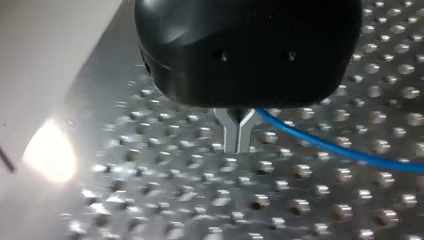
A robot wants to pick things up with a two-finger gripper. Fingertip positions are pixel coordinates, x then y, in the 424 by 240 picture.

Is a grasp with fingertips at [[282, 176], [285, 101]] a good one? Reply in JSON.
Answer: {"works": true}

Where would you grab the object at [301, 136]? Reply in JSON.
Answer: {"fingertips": [[279, 110], [295, 160]]}

